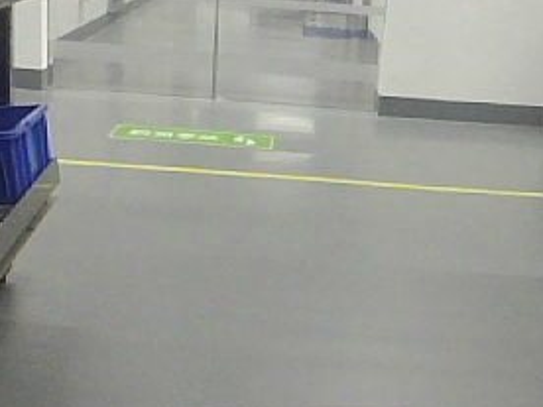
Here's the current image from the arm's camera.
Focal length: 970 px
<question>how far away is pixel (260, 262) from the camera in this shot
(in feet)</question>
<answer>9.6 ft</answer>
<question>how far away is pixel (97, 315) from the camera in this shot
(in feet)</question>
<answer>8.2 ft</answer>
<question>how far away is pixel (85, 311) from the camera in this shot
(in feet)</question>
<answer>8.2 ft</answer>
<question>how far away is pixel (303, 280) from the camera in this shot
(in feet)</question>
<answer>9.3 ft</answer>
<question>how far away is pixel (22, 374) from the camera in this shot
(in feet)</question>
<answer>7.1 ft</answer>
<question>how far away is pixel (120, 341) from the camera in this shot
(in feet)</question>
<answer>7.7 ft</answer>
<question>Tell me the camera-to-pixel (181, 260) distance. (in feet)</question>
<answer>9.6 ft</answer>
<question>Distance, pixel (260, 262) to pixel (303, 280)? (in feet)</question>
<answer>0.6 ft</answer>
